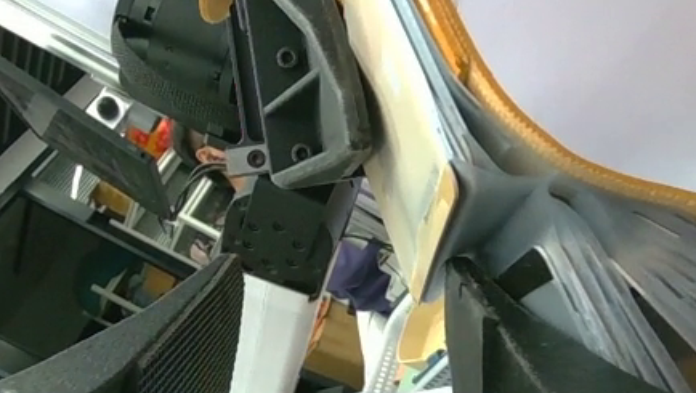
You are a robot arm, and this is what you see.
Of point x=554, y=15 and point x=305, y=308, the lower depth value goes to point x=305, y=308.
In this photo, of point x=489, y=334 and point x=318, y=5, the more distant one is point x=318, y=5.
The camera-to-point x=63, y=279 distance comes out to 437.3 cm.
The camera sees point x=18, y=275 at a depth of 431.1 cm.
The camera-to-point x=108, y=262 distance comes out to 446.2 cm.
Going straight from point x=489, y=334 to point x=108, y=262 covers 464.5 cm.
